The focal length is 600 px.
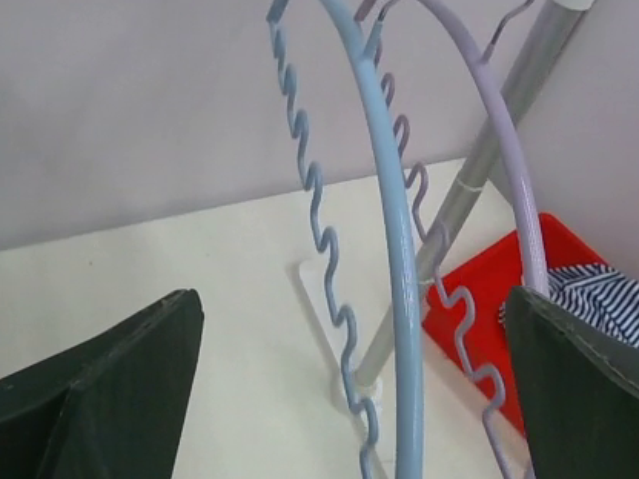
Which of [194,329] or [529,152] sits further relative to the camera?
[529,152]

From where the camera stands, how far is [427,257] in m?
0.497

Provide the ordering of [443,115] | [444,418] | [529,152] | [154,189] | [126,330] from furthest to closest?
1. [529,152]
2. [443,115]
3. [154,189]
4. [444,418]
5. [126,330]

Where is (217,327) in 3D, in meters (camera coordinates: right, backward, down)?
(-0.122, -0.727, 0.105)

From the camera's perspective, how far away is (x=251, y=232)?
0.837 m

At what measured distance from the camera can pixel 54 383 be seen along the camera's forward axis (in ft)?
0.292

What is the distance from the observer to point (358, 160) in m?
0.938

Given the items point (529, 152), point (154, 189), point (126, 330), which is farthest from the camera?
point (529, 152)

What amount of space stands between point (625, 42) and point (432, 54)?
10.78 inches

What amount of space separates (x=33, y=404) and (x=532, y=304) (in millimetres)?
95

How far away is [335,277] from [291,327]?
10.6cm

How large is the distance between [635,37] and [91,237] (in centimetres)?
77.7

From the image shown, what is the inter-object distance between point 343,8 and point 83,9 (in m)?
0.344

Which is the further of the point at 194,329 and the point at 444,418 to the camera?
the point at 444,418

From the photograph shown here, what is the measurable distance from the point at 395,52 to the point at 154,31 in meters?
0.326

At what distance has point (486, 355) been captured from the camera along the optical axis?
0.765 meters

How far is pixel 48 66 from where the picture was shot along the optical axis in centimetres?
58.2

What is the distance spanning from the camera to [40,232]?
0.749 meters

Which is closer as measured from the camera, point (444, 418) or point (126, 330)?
point (126, 330)

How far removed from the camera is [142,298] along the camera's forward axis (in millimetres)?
734

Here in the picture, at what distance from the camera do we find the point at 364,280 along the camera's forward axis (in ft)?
2.731

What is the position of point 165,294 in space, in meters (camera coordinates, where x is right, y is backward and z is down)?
(-0.188, -0.745, 0.066)

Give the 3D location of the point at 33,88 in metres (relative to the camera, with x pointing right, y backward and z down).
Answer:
(-0.280, -0.593, -0.148)
